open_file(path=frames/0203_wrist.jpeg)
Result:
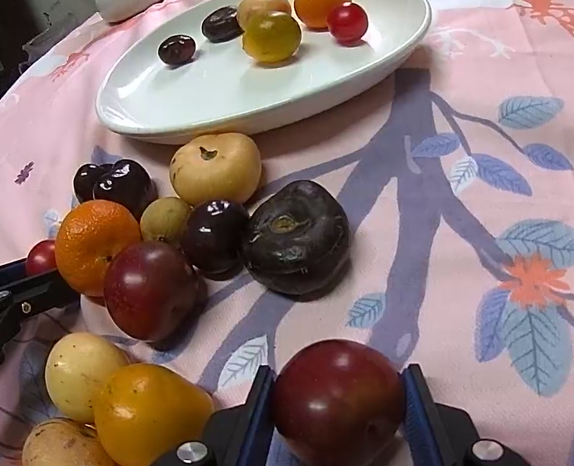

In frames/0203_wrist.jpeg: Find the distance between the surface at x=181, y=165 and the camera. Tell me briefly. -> About 189 millimeters from the camera.
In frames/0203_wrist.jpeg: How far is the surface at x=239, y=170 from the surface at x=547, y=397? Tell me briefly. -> Around 160 millimeters.
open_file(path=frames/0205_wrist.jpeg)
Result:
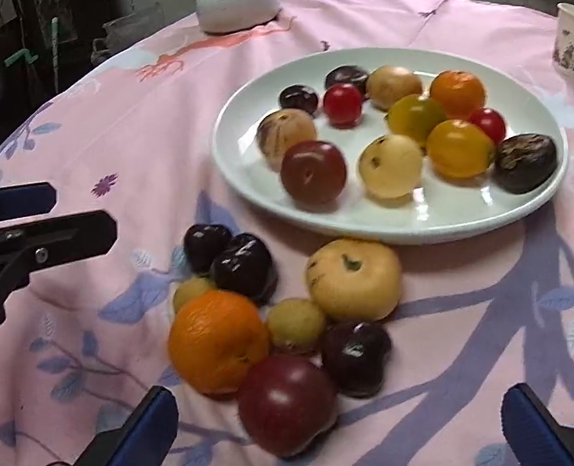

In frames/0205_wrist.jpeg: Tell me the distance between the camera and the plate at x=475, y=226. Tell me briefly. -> Close to 175 millimeters.
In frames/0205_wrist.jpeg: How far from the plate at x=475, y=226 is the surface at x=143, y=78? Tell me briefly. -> Looks like 475 millimeters.
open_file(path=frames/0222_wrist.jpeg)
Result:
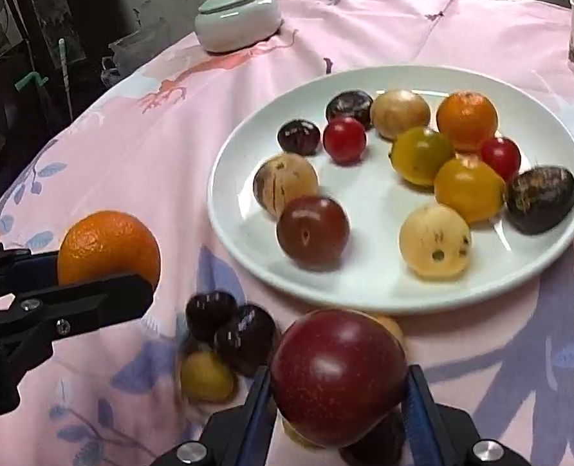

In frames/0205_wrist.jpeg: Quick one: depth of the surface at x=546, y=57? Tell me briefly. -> It's 393 millimeters away.
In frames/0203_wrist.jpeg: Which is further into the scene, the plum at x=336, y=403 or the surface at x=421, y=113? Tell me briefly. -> The surface at x=421, y=113 is further away.
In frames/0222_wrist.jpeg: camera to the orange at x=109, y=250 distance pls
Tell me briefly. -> I'd estimate 147 millimeters.
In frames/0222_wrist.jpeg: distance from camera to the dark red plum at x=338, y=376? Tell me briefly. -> The dark red plum at x=338, y=376 sits about 94 millimeters away.
